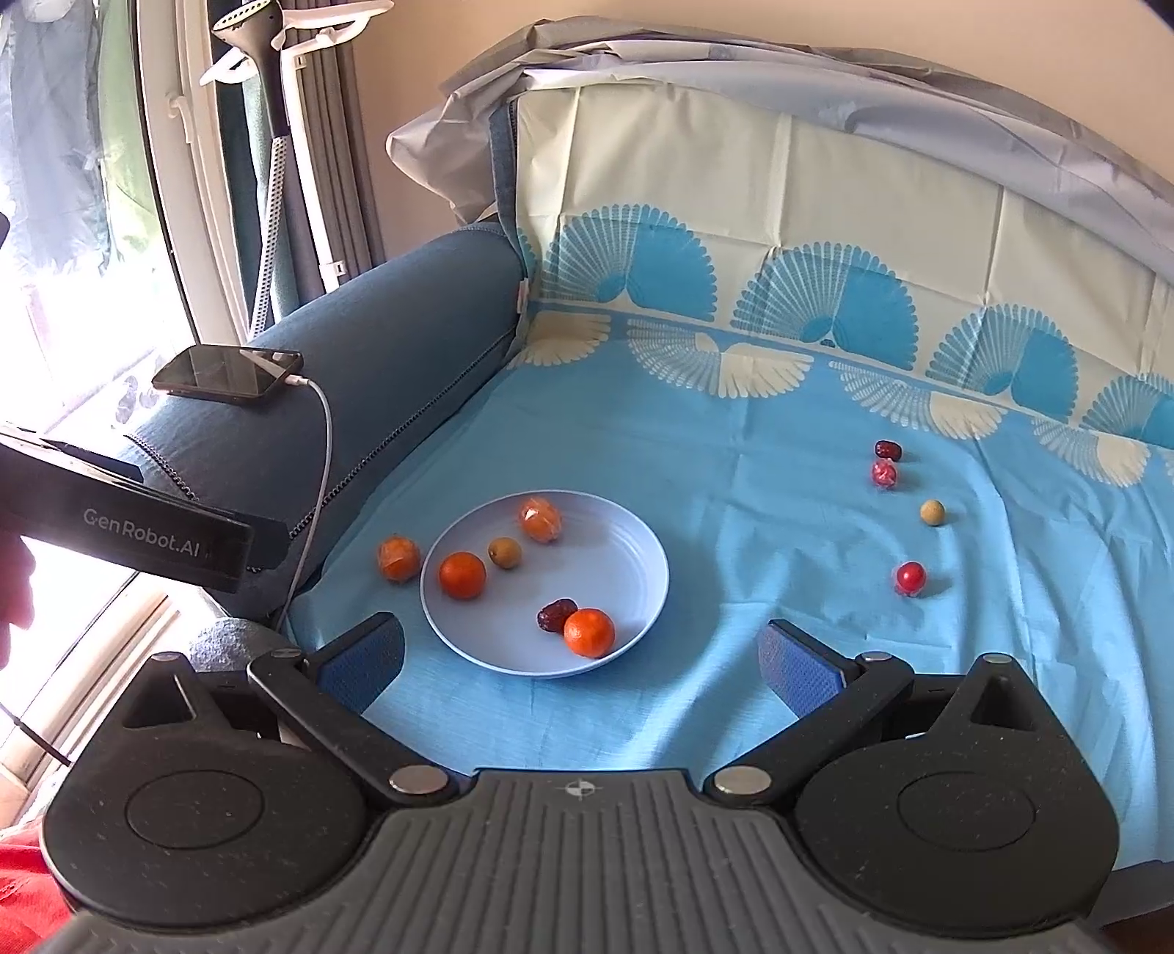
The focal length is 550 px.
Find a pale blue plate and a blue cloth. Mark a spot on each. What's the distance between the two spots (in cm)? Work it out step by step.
Pale blue plate: at (609, 564), depth ≈ 45.9 cm
Blue cloth: at (1049, 564), depth ≈ 41.1 cm
Gap across the image ≈ 45.9 cm
Depth gap = 45.9 − 41.1 = 4.8 cm
Distance = √(gap across the image² + depth gap²) = √(45.9² + 4.8²) = 46.2 cm
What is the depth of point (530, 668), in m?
0.380
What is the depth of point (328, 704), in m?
0.073
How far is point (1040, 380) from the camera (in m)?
0.590
